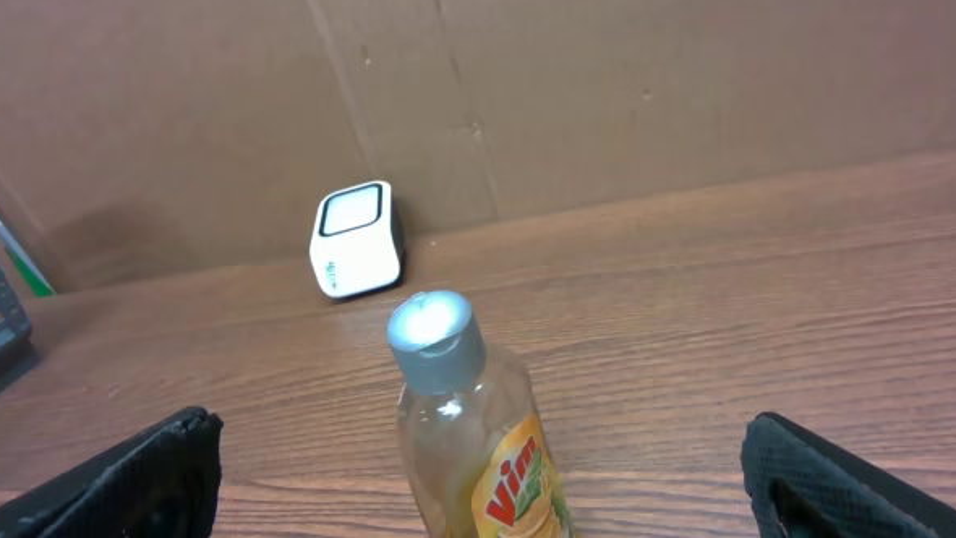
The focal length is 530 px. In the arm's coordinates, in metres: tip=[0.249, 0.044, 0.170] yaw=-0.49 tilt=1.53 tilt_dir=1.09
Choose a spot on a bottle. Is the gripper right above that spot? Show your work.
Bottle: at (473, 446)
Spot straight below the gripper: below the picture
Offset right in the picture ≈ -0.025 m
Offset up in the picture ≈ 0.065 m
Picture right, in the arm's axes = (cos(yaw), sin(yaw)) = (cos(-0.49), sin(-0.49)) = (0.882, -0.471)
Picture up, in the arm's axes = (-sin(yaw), cos(yaw)) = (0.471, 0.882)
Move = offset right × picture right + offset up × picture up = -0.025 × (0.882, -0.471) + 0.065 × (0.471, 0.882) = (0.009, 0.069) m
Target = tip + move = (0.249, 0.044) + (0.009, 0.069) = (0.258, 0.113) m
Length of the move = √(0.009² + 0.069²) = 0.070 m
Lined up (within 0.02 m)? 0.070 ≥ 0.02, so no
